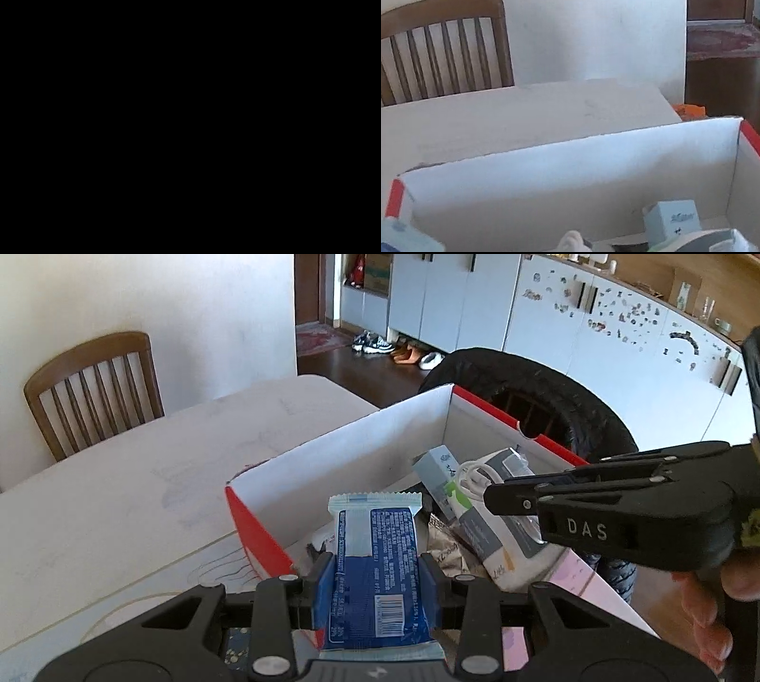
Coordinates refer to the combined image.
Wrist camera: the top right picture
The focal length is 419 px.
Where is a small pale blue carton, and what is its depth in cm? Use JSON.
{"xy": [675, 222], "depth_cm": 29.6}
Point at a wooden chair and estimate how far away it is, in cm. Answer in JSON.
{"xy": [440, 51], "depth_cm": 120.5}
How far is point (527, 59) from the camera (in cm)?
128.0
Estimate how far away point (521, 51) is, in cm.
126.5
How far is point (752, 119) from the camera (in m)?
1.912
